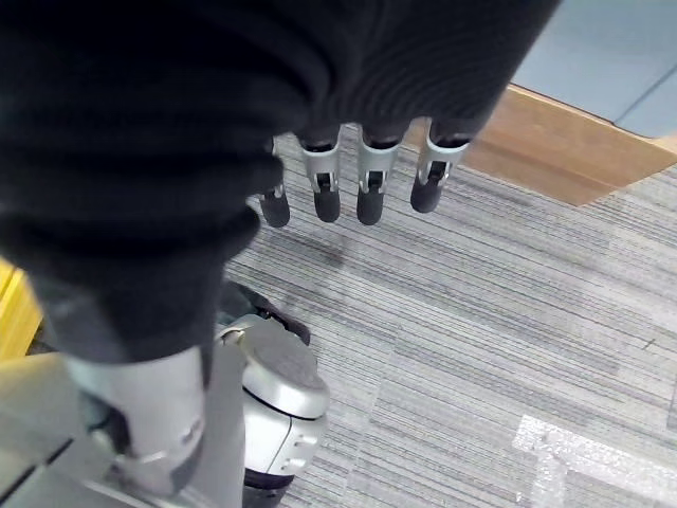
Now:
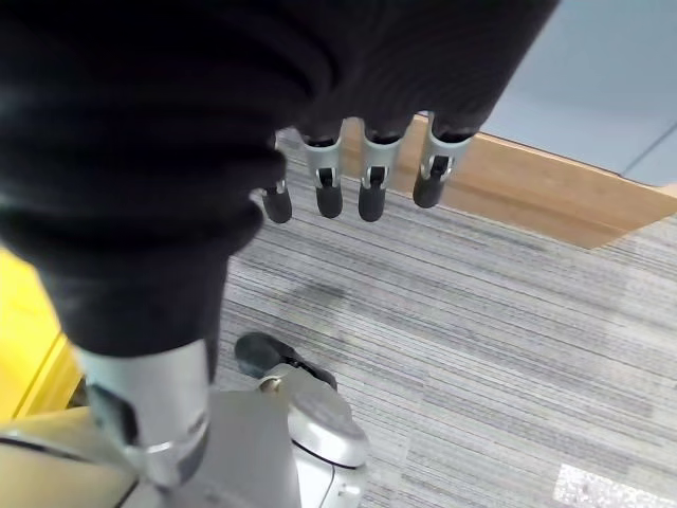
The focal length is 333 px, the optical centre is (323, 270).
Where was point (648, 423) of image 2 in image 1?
[612, 381]
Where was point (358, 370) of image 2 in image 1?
[332, 322]
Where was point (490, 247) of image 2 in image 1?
[474, 201]
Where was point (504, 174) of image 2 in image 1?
[492, 120]
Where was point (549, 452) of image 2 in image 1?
[512, 403]
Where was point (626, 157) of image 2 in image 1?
[621, 103]
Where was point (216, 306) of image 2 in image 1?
on the gripper
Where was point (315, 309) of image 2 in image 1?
[291, 261]
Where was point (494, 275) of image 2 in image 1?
[475, 231]
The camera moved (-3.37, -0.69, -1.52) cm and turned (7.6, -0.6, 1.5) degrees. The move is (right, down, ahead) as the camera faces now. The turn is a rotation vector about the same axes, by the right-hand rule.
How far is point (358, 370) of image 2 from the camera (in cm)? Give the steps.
Match in image 1: (332, 322)
Lens distortion: small
Corrected for the turn = (332, 322) rotated by (-7.6, 0.6, -1.5) degrees = (338, 368)
Disparity in x = 338 - 358 = -20 px
Pixels from centre = 338 - 323 = 15 px
Depth = (focal length * move right - pixels from centre * move ahead) / disparity = (333 * (-3.37) - 15 * (-1.52)) / (-20) = (-1122.21 - (-22.8)) / (-20) = -1099.41 / (-20) = 55.0 cm
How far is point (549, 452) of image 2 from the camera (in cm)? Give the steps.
Match in image 1: (512, 403)
Lens distortion: small
Corrected for the turn = (512, 403) rotated by (-7.6, 0.6, -1.5) degrees = (533, 453)
Disparity in x = 533 - 549 = -16 px
Pixels from centre = 533 - 323 = 210 px
Depth = (focal length * move right - pixels from centre * move ahead) / disparity = (333 * (-3.37) - 210 * (-1.52)) / (-16) = (-1122.21 - (-319.2)) / (-16) = -803.01 / (-16) = 50.2 cm
